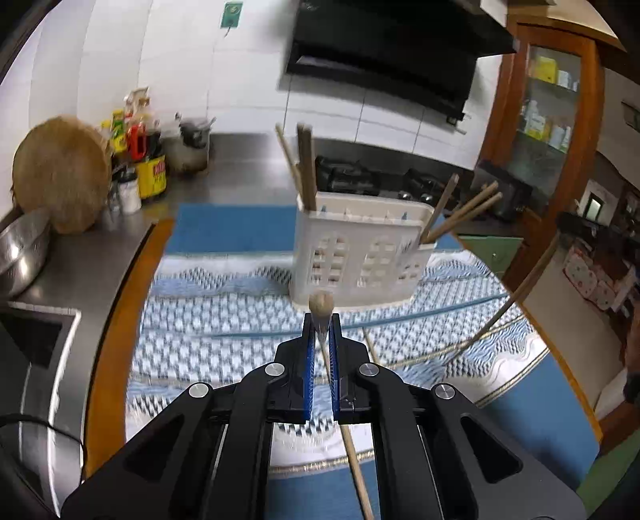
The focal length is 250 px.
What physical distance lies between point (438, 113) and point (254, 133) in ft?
2.994

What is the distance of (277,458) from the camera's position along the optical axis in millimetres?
173

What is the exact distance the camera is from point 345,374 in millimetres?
78

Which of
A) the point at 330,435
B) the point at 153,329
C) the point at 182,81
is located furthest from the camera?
the point at 182,81

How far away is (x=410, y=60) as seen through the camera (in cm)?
74.9

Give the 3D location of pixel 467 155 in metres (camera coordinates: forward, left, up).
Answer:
(1.199, -0.867, 0.618)

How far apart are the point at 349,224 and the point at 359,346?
182 mm

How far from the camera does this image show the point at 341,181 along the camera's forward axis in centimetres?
81.3

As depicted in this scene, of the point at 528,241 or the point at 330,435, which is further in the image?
the point at 528,241

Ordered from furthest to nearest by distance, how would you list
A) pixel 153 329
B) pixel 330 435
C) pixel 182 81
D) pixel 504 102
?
pixel 504 102 → pixel 182 81 → pixel 153 329 → pixel 330 435

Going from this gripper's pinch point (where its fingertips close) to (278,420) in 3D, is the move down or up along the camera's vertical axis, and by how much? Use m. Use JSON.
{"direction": "down", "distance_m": 0.017}

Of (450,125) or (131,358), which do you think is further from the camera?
(450,125)

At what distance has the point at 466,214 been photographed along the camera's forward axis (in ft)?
0.941

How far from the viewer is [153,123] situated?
1.579 ft

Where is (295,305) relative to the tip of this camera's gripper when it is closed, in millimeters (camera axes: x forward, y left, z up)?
(202, 36, -30)

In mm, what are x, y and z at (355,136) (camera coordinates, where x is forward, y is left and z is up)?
(1016, -149, 553)

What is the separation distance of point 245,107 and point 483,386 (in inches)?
43.32

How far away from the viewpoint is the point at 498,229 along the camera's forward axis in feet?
2.924

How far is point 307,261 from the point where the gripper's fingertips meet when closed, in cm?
16.2

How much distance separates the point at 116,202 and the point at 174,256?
1.136 ft

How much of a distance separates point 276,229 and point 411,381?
1.186 ft

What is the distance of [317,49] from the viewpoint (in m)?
0.679

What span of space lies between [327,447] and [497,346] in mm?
316

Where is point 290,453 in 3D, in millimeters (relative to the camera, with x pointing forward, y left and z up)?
(180, 30, -187)

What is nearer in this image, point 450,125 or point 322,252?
point 322,252

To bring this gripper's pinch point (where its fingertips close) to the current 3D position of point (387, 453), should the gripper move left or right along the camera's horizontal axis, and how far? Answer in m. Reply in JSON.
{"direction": "right", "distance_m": 0.016}

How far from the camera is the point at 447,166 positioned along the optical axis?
1.192m
